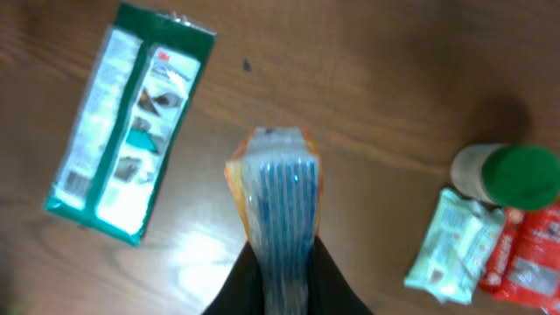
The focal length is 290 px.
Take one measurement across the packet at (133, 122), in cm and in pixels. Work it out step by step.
Real span ≈ 13.9 cm
Opposite edges: (81, 103), (174, 137)
Apparent span = √((174 − 81)² + (137 − 103)²) = 99 px
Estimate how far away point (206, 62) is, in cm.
37.1
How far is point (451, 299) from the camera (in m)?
0.37
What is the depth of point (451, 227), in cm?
33.8
